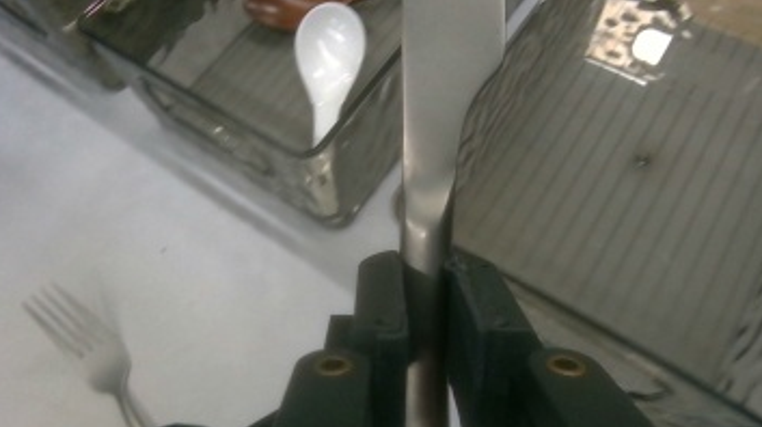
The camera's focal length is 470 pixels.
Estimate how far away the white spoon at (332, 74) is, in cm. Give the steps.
Actual span: about 3.4 cm
Opposite edges: (301, 74), (357, 74)
Span in pixels = 357 - 301 = 56 px
Depth = focal length * actual span / span in pixels = 470 * 3.4 / 56 = 28.5 cm
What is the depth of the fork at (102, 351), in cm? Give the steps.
Actual span: about 2.4 cm
Opposite edges: (83, 369), (119, 338)
Span in pixels = sqrt((119 - 83)^2 + (369 - 338)^2) = 48 px
Depth = focal length * actual span / span in pixels = 470 * 2.4 / 48 = 23.5 cm
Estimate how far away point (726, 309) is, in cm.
22.6
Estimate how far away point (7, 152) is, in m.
0.303
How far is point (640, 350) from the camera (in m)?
0.154
